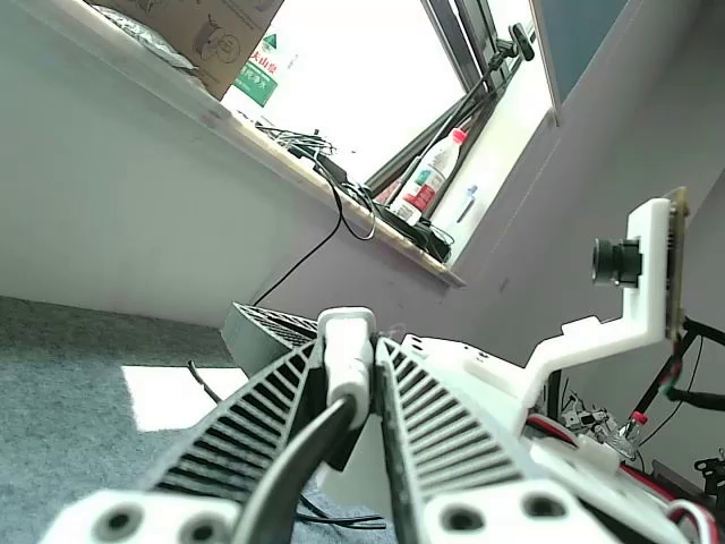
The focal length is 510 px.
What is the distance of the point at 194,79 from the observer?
0.52 m

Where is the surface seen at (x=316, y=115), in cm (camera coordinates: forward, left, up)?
(82.6, 7.5, 25.3)

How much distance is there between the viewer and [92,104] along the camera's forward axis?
467 millimetres

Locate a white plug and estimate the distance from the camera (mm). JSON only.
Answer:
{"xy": [346, 357], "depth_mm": 120}

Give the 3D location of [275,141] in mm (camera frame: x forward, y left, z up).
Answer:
(691, 118, 176)

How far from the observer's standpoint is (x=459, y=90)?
1077mm

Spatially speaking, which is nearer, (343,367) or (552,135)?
(343,367)

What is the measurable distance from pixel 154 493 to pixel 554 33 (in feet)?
4.20

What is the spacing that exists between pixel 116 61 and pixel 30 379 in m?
0.29

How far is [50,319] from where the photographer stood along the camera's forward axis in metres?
0.38

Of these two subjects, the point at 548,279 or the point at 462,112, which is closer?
the point at 462,112

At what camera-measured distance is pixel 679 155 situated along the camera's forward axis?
157.9cm

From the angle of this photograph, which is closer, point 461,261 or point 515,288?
point 461,261

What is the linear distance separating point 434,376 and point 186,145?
52.7cm

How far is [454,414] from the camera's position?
0.10m

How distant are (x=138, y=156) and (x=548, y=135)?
1.09 m

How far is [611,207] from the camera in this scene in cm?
165.5

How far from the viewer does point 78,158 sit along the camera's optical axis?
19.14 inches
